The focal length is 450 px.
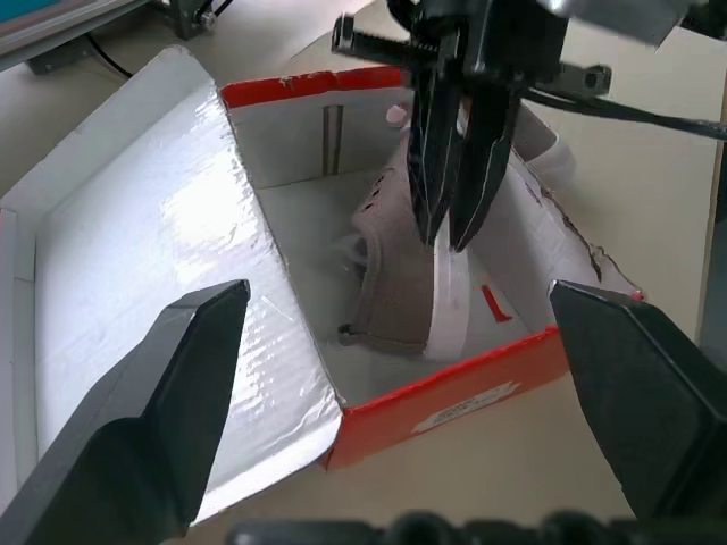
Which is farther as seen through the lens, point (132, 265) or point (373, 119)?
point (373, 119)

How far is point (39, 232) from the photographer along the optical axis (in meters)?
0.268

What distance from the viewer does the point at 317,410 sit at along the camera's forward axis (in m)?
0.147

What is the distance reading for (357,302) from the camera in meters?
0.264

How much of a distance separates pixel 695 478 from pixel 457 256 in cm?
14.2

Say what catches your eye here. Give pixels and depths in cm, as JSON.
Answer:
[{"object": "shoebox", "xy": [477, 386], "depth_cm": 18.8}]

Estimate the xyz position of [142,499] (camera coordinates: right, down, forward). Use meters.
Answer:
(-0.032, 0.033, 0.065)

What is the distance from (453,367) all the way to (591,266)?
0.325ft

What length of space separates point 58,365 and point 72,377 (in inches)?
0.64

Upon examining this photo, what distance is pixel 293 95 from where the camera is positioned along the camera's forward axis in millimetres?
266

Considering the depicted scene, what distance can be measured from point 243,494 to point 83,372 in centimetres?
10.9

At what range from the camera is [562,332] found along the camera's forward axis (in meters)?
0.101

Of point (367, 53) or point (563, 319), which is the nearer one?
point (563, 319)

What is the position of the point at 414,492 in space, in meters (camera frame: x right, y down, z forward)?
(0.023, 0.102, 0.209)

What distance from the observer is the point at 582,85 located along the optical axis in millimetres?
176

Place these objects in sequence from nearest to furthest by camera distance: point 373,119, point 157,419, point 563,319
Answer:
point 157,419 < point 563,319 < point 373,119

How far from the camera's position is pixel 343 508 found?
0.203 metres

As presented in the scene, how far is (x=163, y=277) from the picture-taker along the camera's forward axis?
0.644 feet
